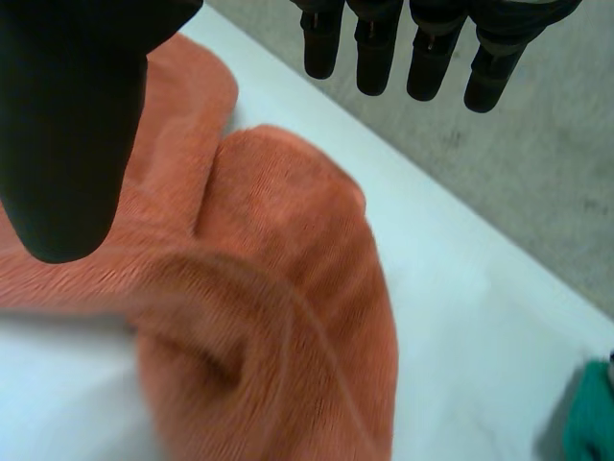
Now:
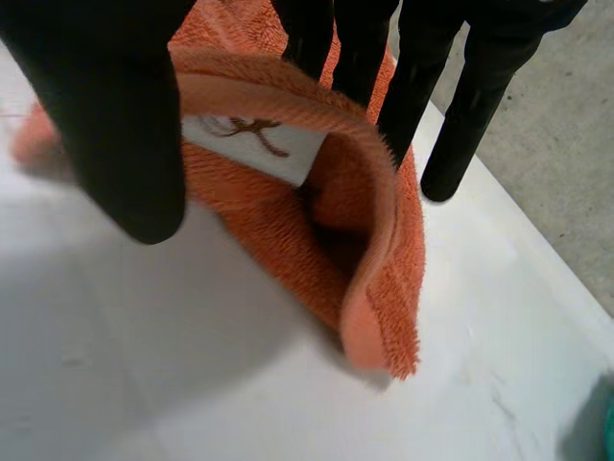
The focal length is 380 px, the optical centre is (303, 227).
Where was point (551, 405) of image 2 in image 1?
[526, 414]
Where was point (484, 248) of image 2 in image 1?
[457, 289]
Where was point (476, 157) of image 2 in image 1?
[444, 189]
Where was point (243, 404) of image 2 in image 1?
out of view
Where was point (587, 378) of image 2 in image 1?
[562, 377]
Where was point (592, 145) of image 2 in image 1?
[536, 164]
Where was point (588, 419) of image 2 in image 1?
[562, 414]
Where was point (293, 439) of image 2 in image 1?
out of view
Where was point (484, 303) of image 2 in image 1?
[461, 344]
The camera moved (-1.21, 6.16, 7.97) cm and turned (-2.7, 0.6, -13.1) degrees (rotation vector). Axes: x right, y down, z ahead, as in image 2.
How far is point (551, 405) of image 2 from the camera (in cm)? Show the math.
Match in image 1: (526, 414)
Lens distortion: small
With the camera's turn undone = (526, 414) rotated by (2.7, -0.6, 13.1) degrees = (471, 435)
Shift in x = 471 − 551 = -80 px
Pixels from centre = 471 − 303 = 168 px
Depth = (focal length × move right − pixels from centre × move ahead) / shift = (380 × (-1.21) − 168 × 7.97) / (-80) = (-459.8 − 1338.96) / (-80) = -1798.76 / (-80) = 22.5 cm
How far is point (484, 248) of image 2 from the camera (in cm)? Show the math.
Match in image 1: (457, 289)
Lens distortion: small
With the camera's turn undone = (457, 289) rotated by (2.7, -0.6, 13.1) degrees = (435, 303)
Shift in y = 303 − 248 = 55 px
Pixels from centre = 303 − 227 = 76 px
Depth = (focal length × move down − pixels from centre × move ahead) / shift = (380 × 6.16 − 76 × 7.97) / 55 = (2340.8 − 605.72) / 55 = 1735.08 / 55 = 31.5 cm
